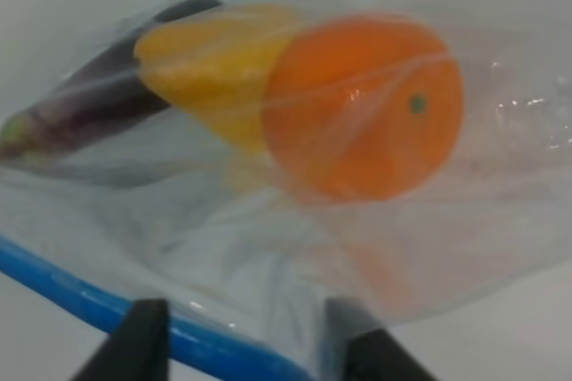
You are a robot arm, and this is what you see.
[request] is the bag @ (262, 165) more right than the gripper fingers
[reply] Yep
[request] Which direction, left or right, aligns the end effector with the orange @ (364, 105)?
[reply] Right.
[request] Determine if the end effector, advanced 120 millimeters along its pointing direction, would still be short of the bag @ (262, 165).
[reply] Yep
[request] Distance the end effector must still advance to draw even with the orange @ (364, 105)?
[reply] Around 19.5 centimeters forward.
